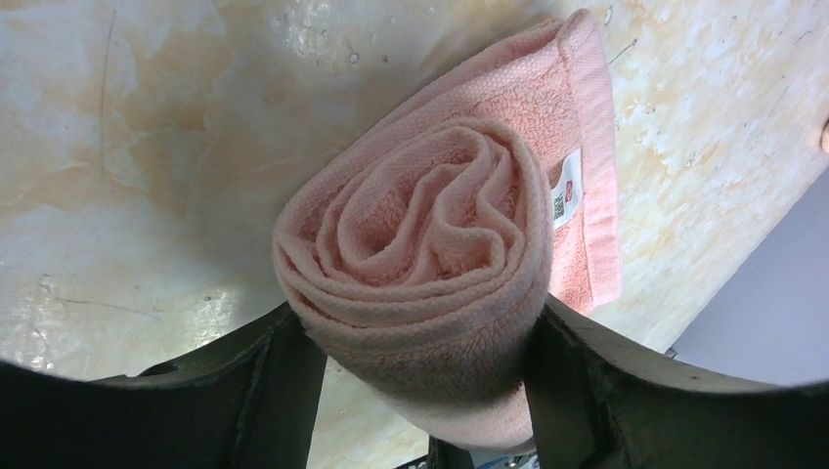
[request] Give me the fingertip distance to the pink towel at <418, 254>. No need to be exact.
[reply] Approximately 0.04 m.
